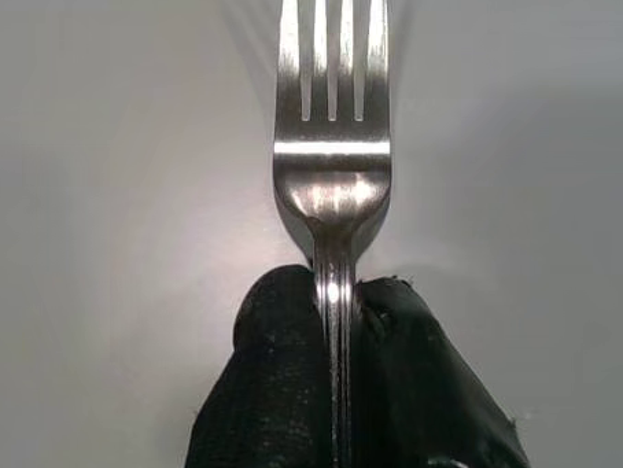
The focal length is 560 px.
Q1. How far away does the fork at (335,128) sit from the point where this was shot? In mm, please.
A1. About 105 millimeters.

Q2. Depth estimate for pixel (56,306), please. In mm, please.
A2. Pixel (56,306) sits about 102 millimeters away.

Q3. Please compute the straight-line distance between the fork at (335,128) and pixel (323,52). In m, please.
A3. 0.017 meters

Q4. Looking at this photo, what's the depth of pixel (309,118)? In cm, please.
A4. It's roughly 10.7 centimeters from the lens.

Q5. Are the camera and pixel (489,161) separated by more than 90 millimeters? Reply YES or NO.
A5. YES

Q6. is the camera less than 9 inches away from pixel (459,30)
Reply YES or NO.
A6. YES

